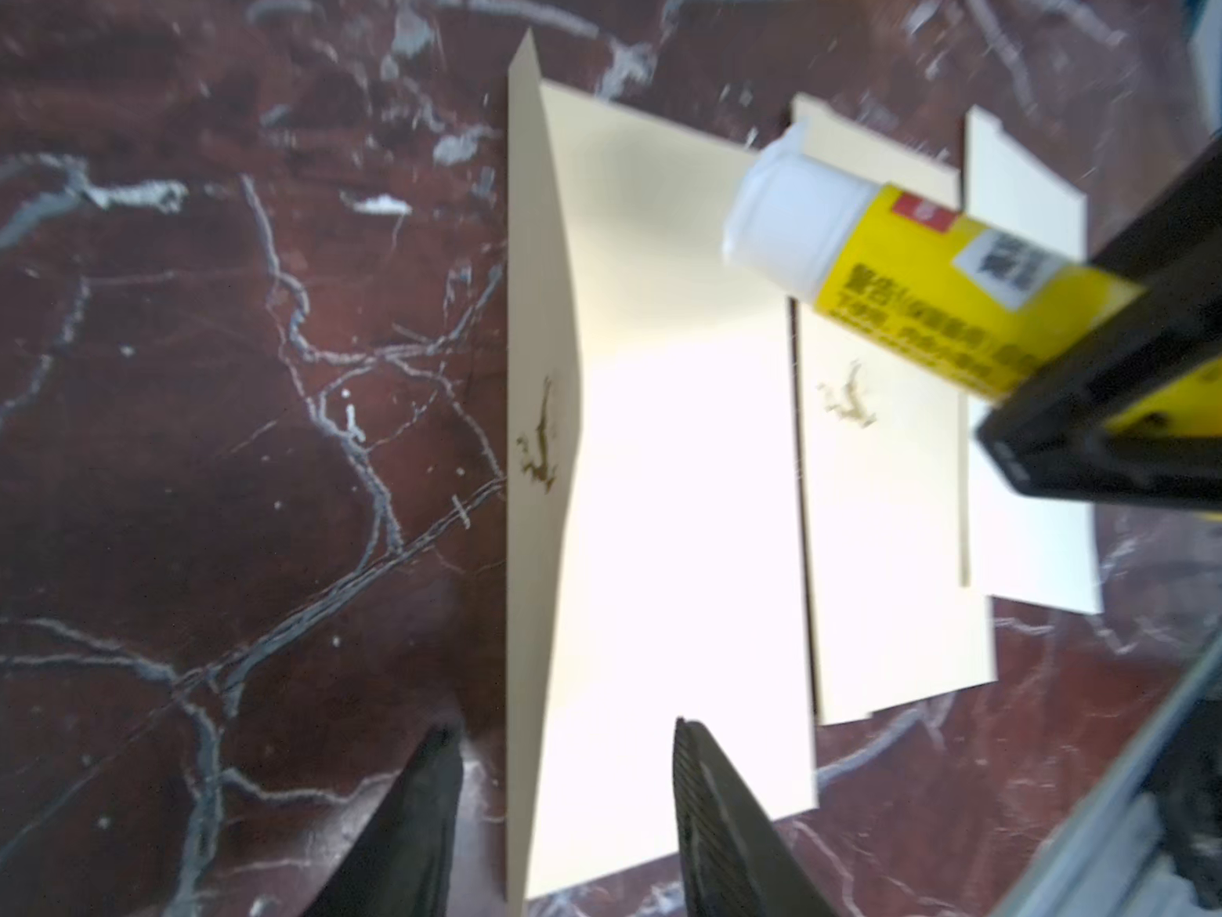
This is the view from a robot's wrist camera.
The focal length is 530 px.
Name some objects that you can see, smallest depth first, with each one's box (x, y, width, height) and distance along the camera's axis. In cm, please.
- cream folded paper card: [507, 37, 308, 878]; 16.4 cm
- cream folded paper card: [793, 96, 203, 627]; 20.7 cm
- cream folded paper card: [965, 107, 138, 507]; 25.3 cm

